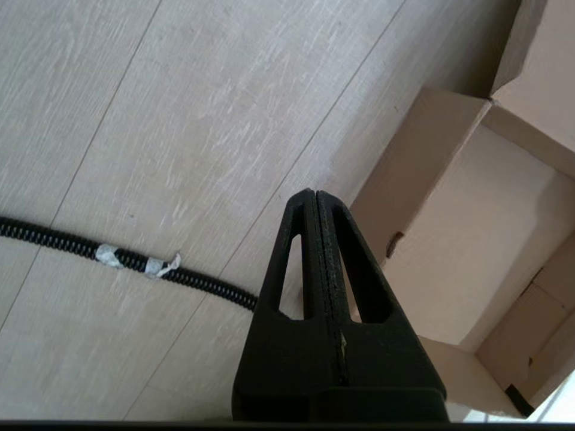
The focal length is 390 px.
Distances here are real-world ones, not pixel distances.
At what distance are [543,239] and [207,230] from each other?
0.475m

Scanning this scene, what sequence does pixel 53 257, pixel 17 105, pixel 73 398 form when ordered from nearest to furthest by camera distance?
1. pixel 17 105
2. pixel 53 257
3. pixel 73 398

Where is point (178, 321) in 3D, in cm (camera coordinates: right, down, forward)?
(-15.2, 14.6, 52.8)

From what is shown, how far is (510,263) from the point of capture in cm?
56.6

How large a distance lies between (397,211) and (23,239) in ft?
1.368

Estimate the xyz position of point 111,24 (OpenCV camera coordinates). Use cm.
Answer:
(-17.5, -19.0, 38.0)

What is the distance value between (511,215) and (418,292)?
0.541 feet

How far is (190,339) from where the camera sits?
0.543 metres

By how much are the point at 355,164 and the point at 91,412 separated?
1.742 ft

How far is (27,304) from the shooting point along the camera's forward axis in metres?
0.487

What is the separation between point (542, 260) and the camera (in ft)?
1.879

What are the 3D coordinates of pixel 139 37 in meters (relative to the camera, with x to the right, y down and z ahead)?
(-0.150, -0.181, 0.388)

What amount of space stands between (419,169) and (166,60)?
0.284 metres

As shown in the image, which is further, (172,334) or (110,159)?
(172,334)

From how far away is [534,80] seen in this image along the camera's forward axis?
0.331 metres

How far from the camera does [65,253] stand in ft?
1.532

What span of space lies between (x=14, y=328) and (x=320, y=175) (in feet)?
1.471

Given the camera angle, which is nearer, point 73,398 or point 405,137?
point 405,137

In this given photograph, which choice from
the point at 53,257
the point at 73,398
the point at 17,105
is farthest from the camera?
the point at 73,398

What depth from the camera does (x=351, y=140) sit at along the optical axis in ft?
1.514

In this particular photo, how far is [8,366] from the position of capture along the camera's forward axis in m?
0.519

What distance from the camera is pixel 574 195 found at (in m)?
0.535
